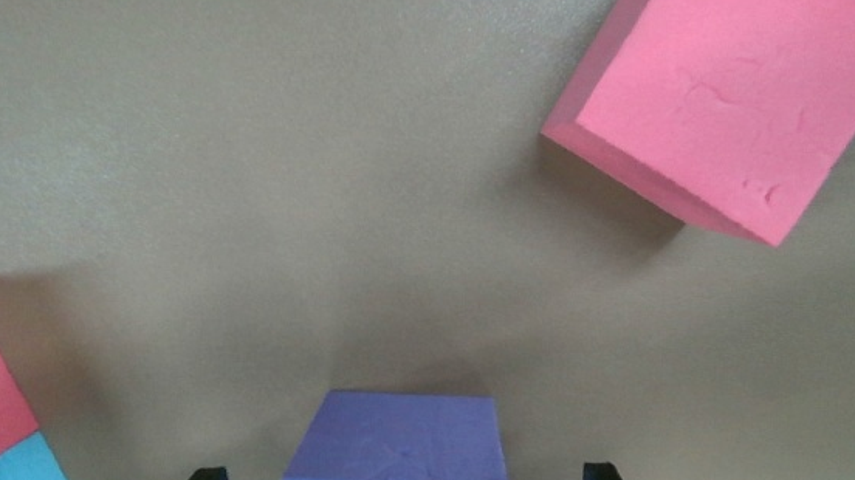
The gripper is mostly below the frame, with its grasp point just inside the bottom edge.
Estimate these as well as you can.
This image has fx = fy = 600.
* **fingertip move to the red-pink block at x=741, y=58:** 78 mm to the right, then 108 mm up, then 15 mm back
